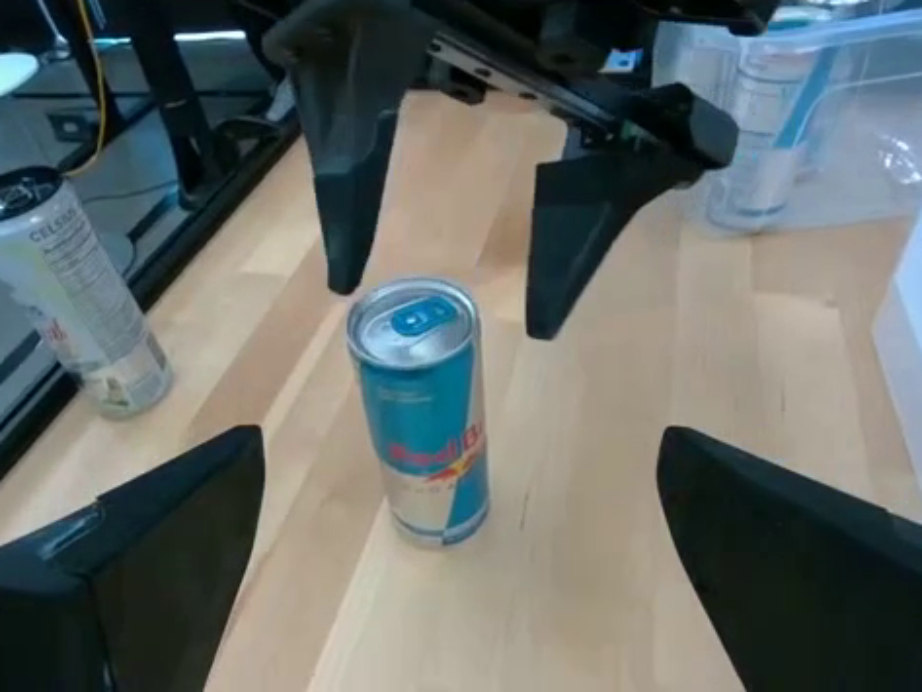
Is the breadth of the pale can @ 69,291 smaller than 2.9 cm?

Nope.

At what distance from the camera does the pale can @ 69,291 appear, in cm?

About 34 cm.

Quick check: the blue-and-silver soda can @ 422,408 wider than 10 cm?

Nope.

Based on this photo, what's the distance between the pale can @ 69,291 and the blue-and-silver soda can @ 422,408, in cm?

About 22 cm.

